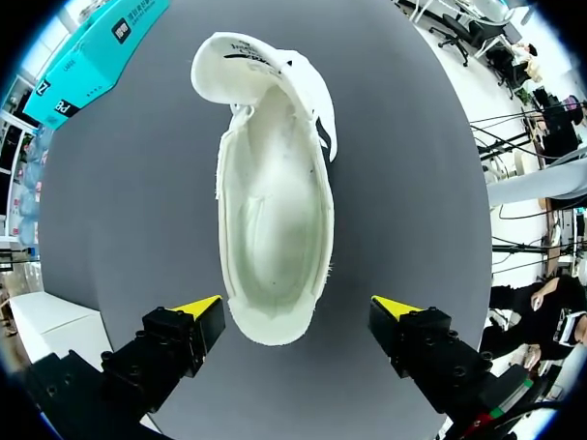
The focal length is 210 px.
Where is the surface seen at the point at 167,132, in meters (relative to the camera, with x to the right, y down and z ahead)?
(-0.167, -0.117, 0.215)

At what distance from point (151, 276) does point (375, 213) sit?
0.927 feet

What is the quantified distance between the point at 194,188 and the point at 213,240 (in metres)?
0.064

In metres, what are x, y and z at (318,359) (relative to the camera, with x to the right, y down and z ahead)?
(0.030, 0.170, 0.207)

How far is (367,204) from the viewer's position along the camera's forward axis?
8.84 inches

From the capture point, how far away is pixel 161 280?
0.660 ft

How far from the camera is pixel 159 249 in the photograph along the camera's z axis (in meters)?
0.204

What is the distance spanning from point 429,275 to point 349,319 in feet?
0.415

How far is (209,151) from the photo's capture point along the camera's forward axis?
21.7 centimetres

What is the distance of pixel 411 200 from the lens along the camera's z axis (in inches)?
9.03

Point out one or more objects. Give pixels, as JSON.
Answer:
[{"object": "tongue", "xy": [271, 68]}]

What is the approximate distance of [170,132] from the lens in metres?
0.215

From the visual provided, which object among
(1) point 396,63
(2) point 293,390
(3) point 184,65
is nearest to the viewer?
(2) point 293,390

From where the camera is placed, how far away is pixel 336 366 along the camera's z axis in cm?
20.7

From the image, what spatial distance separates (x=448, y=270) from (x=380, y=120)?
0.234m

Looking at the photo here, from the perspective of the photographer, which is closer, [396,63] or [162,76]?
[162,76]

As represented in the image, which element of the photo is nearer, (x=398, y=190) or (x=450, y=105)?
(x=398, y=190)

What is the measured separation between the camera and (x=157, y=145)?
213 mm
